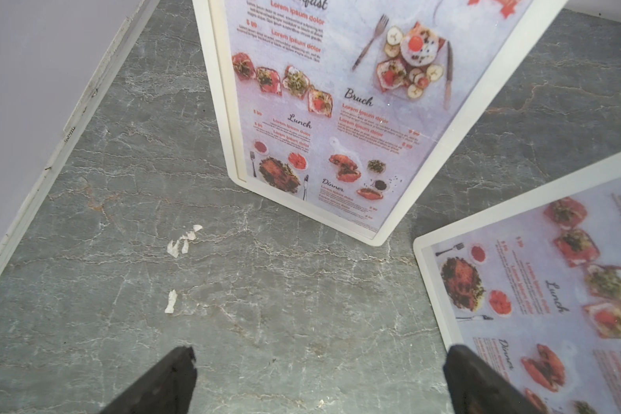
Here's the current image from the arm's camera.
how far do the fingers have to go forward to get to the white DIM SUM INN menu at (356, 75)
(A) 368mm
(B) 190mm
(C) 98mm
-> (C) 98mm
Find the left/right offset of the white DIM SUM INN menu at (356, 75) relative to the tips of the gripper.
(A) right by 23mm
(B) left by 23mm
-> (A) right by 23mm
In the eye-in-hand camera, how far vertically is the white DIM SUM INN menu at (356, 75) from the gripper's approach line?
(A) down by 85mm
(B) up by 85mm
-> (B) up by 85mm
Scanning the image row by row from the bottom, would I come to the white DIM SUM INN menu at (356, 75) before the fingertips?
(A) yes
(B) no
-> (B) no
